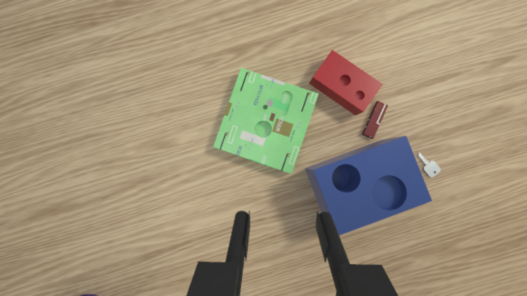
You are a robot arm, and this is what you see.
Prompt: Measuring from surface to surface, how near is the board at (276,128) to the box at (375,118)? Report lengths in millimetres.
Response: 87

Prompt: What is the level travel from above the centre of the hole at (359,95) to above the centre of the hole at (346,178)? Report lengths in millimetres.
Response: 124

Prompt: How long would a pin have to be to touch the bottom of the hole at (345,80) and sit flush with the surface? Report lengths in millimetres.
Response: 9

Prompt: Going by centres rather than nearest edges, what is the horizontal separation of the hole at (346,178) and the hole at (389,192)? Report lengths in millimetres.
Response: 59

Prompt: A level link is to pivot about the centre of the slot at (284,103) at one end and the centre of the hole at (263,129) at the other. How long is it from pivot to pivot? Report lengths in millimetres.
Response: 50

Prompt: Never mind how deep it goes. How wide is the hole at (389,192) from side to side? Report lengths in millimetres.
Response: 46

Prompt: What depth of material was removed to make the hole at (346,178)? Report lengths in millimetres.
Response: 44

